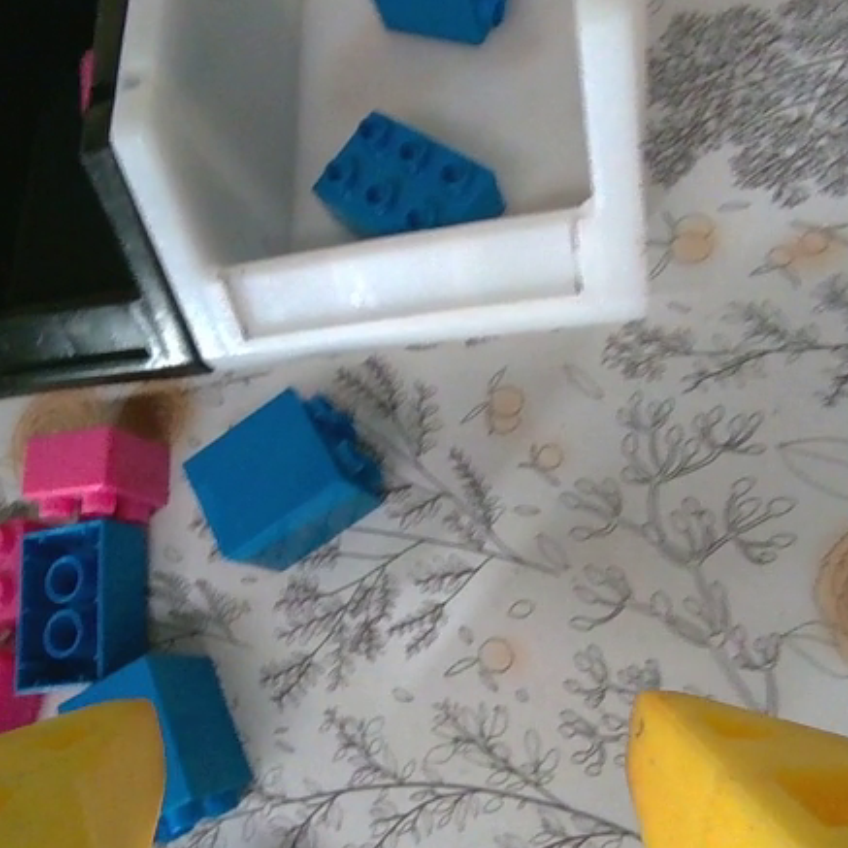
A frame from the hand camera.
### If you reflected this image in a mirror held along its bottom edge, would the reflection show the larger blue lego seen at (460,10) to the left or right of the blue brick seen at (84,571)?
Right

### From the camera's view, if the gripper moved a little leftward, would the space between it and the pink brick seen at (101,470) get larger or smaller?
Smaller

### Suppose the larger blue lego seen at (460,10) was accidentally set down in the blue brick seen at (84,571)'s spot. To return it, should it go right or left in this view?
Right

